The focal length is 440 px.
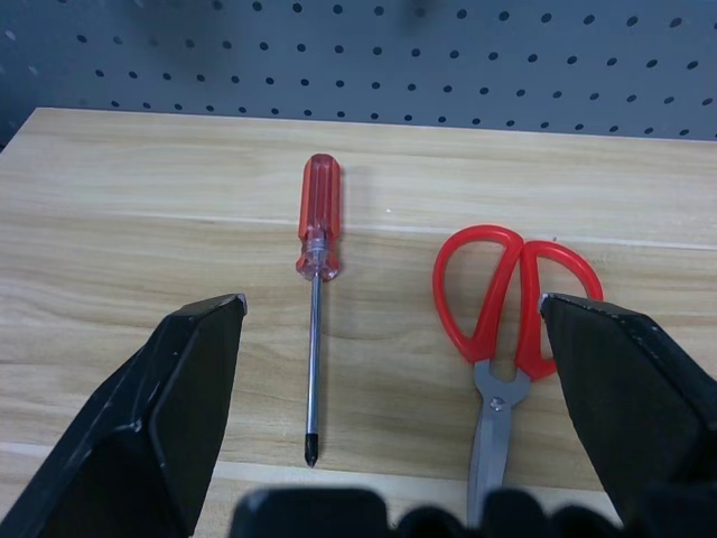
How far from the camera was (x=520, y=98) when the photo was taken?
0.287 meters

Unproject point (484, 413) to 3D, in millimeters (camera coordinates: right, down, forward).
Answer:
(56, 63, 194)

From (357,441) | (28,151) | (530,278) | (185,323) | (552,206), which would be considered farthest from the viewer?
(28,151)

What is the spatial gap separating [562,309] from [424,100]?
234 millimetres

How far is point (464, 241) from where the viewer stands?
0.809ft

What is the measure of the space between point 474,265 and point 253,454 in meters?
0.147

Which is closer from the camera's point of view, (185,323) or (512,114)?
(185,323)

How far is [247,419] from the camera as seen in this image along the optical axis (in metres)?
0.201

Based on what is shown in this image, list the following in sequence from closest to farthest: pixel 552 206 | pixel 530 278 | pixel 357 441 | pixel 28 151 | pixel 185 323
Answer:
1. pixel 185 323
2. pixel 357 441
3. pixel 530 278
4. pixel 552 206
5. pixel 28 151

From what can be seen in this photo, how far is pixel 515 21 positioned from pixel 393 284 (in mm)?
165

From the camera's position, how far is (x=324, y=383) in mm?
209

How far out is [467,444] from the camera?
19.2cm

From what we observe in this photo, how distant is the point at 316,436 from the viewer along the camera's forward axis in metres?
0.190

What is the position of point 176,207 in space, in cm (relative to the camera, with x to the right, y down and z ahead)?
(-11.2, -3.9, 27.2)

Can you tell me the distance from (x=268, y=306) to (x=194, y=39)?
0.591 ft

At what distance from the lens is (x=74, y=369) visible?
214mm

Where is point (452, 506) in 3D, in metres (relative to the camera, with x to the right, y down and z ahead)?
(0.038, 0.096, 0.179)

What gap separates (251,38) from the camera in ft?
0.894

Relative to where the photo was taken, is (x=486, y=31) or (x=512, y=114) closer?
(x=486, y=31)

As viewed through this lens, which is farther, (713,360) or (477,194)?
(477,194)

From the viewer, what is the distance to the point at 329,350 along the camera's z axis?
21.9cm

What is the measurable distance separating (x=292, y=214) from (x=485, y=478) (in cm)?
17.3

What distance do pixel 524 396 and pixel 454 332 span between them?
4.3 cm
